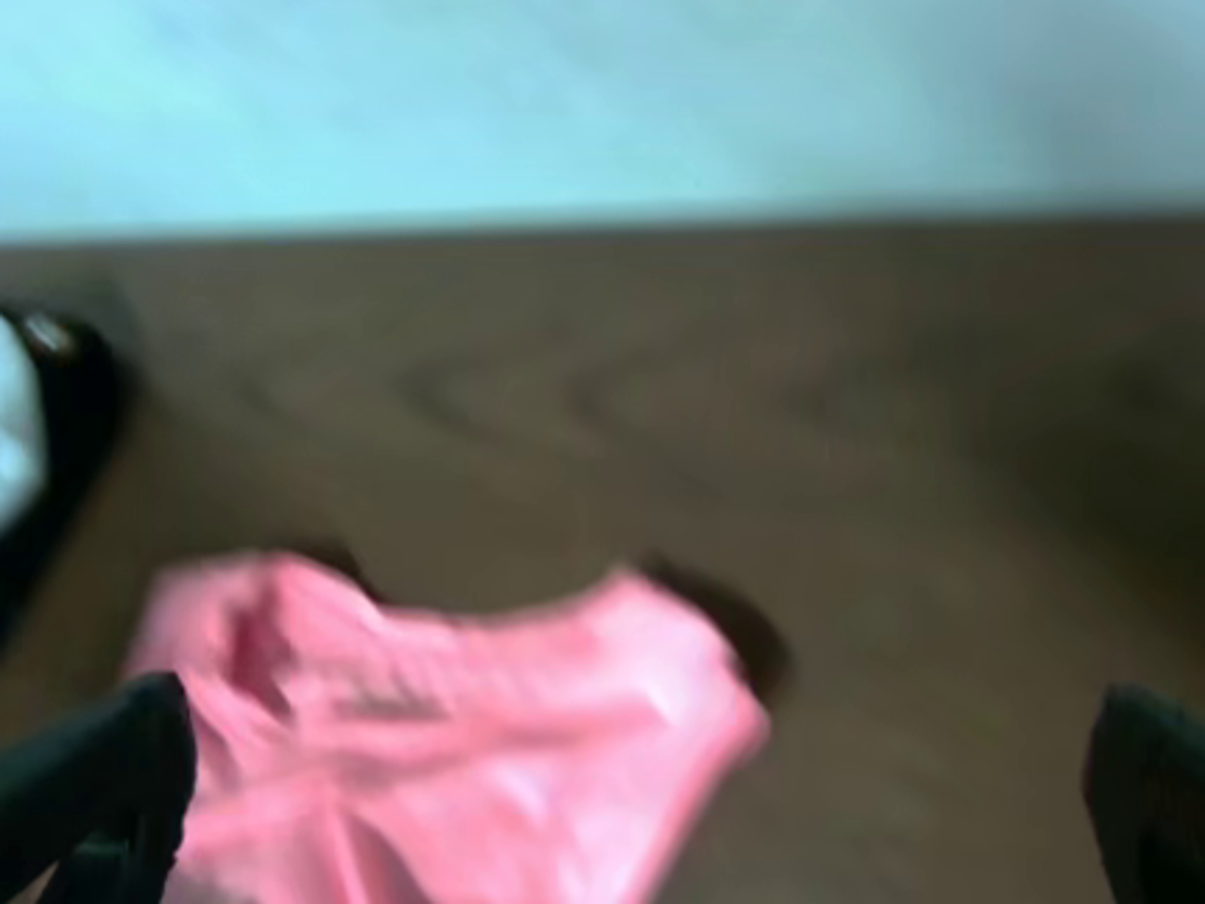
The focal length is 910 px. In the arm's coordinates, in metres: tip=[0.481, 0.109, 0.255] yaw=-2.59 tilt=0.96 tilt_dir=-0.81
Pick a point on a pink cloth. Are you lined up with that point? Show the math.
Pink cloth: at (464, 768)
Where the gripper would land if it went straight down: (859, 869)
Gap right in the image ≈ -0.149 m
Gap up in the image ≈ 0.036 m
Image right, in the arm's axes = (cos(yaw), sin(yaw)) = (cos(-2.59), sin(-2.59)) = (-0.852, -0.524)
Image up, in the arm's axes = (-sin(yaw), cos(yaw)) = (0.524, -0.852)
Move = gap right × image right + gap up × image up = -0.149 × (-0.852, -0.524) + 0.036 × (0.524, -0.852) = (0.146, 0.047) m
New position = tip + move = (0.481, 0.109) + (0.146, 0.047) = (0.627, 0.156) m
Length of the move = √(0.146² + 0.047²) = 0.153 m
Lined up (within 0.02 m)? 0.153 ≥ 0.02, so no
